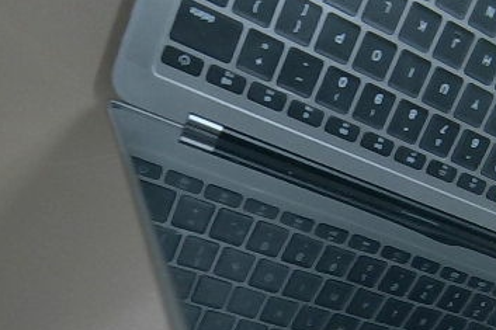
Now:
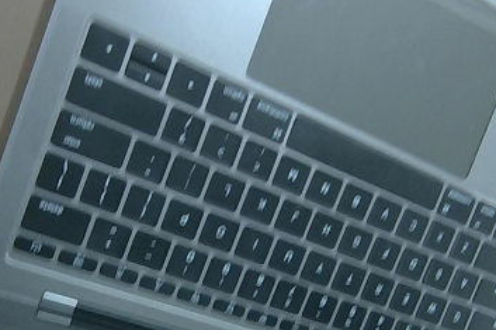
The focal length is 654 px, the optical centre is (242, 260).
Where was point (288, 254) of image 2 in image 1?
[444, 87]
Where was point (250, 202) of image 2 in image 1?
[410, 23]
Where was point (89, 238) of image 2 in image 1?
[239, 53]
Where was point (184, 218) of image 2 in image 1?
[340, 36]
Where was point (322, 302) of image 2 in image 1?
[473, 144]
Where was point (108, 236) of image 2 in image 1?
[259, 53]
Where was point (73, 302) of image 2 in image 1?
[219, 127]
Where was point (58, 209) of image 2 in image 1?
[209, 18]
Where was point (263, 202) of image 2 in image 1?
[424, 24]
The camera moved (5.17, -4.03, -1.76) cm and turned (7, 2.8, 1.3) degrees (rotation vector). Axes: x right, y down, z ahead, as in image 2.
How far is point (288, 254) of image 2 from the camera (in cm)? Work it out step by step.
Match in image 1: (444, 87)
Lens distortion: small
With the camera's turn undone = (444, 87) rotated by (-7, -2.8, -1.3) degrees = (402, 168)
Parallax in x = 402 - 288 = 114 px
Pixels from centre = 402 - 242 = 160 px
Depth = (focal length * move right - pixels from centre * move ahead) / parallax = (654 * 5.17 - 160 * (-1.76)) / 114 = (3381.18 - (-281.6)) / 114 = 3662.78 / 114 = 32.1 cm
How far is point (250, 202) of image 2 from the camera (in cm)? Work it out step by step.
Match in image 1: (410, 23)
Lens distortion: small
With the camera's turn undone = (410, 23) rotated by (-7, -2.8, -1.3) degrees = (367, 109)
Parallax in x = 367 - 250 = 117 px
Pixels from centre = 367 - 242 = 125 px
Depth = (focal length * move right - pixels from centre * move ahead) / parallax = (654 * 5.17 - 125 * (-1.76)) / 117 = (3381.18 - (-220)) / 117 = 3601.18 / 117 = 30.8 cm
